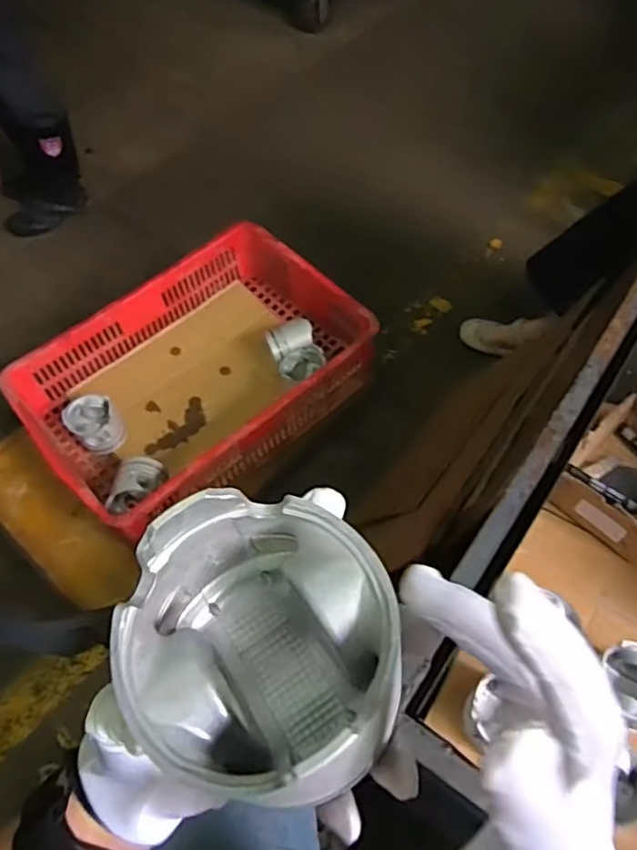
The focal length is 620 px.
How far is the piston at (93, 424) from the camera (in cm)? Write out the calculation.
Opposite edges: (73, 399), (120, 446)
Actual span ~ 13.0 cm
Span in pixels = sqrt((120 - 73)**2 + (446 - 399)**2) = 66 px
Depth = focal length * actual span / span in pixels = 620 * 13.0 / 66 = 122.1 cm
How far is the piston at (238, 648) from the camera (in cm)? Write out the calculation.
Opposite edges: (234, 489), (234, 800)
Actual span ~ 10.7 cm
Span in pixels = 800 - 489 = 311 px
Depth = focal length * actual span / span in pixels = 620 * 10.7 / 311 = 21.3 cm
